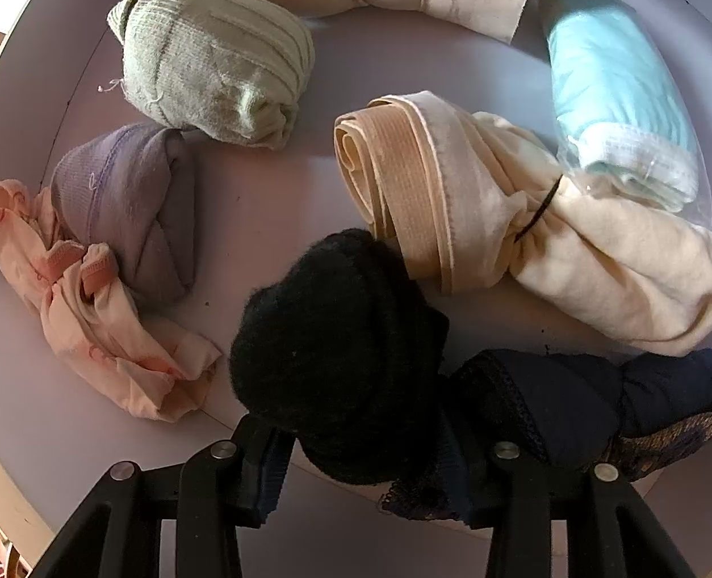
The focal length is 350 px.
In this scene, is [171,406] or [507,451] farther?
[171,406]

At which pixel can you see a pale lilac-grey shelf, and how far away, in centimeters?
(267, 190), 22.7 centimeters

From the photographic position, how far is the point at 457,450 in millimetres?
74

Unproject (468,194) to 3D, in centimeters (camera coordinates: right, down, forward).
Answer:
(4.7, -4.0, 13.8)

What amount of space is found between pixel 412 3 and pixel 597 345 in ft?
0.84

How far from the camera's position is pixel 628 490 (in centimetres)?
5.0

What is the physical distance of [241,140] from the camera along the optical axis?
0.19 meters

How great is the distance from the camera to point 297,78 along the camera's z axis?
17.3cm

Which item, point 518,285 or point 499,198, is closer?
point 499,198

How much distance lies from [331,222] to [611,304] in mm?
172

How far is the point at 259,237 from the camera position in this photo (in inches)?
9.13

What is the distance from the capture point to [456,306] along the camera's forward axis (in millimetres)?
205

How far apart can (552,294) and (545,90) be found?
0.444ft

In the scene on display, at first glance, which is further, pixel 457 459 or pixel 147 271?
pixel 147 271

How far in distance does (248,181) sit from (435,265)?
147 mm

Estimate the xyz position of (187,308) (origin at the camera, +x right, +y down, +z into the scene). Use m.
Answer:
(-0.130, 0.015, 0.247)

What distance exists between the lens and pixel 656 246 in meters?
0.12

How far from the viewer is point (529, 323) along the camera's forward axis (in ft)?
0.65
